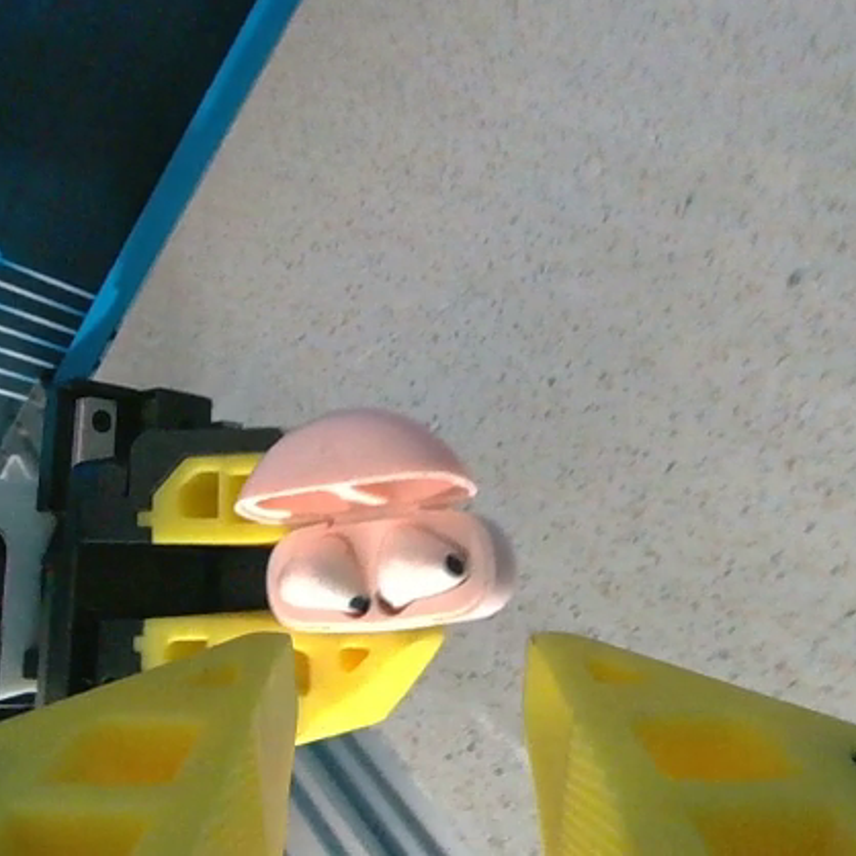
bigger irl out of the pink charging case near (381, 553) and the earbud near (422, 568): the pink charging case
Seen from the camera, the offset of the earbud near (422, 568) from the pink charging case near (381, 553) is 0.007 meters to the right, 0.001 meters down and 0.006 meters back.
